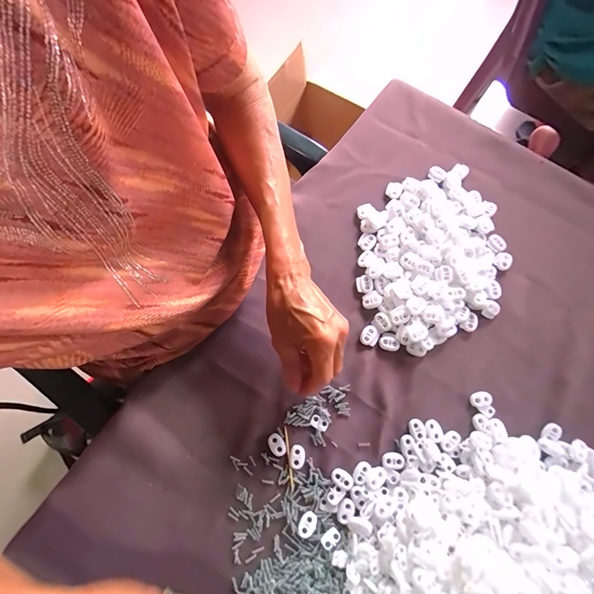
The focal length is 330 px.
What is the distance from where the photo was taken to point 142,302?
27.8 centimetres

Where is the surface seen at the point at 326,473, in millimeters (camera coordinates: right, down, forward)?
(30, 180, 337)

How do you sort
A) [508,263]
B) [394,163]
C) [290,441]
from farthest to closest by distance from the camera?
[394,163] > [508,263] > [290,441]

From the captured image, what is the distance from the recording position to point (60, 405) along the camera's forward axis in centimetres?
37.3

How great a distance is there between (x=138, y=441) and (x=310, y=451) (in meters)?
0.184

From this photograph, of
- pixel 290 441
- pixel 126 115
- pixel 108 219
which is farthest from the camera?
pixel 290 441

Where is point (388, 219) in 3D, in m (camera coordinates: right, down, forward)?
(0.113, -0.096, 0.408)

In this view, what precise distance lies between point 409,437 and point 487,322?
0.515 feet

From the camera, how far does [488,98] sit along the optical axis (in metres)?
0.867

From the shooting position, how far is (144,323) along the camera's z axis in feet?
0.913

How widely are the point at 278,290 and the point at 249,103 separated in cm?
18.3

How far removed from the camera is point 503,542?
294 millimetres

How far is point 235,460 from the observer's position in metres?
0.341

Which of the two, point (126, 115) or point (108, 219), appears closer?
point (126, 115)

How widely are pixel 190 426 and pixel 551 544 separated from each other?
0.348 m

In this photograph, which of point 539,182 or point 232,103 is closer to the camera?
point 232,103

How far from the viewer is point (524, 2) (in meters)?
0.681

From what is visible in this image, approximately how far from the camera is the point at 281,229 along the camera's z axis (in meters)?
0.315

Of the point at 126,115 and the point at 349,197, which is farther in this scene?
the point at 349,197

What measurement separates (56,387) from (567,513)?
0.529m

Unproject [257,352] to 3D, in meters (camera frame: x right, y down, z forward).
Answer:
(-0.045, 0.064, 0.376)

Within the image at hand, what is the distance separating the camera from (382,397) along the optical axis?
0.357 m

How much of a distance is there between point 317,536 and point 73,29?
0.415 metres
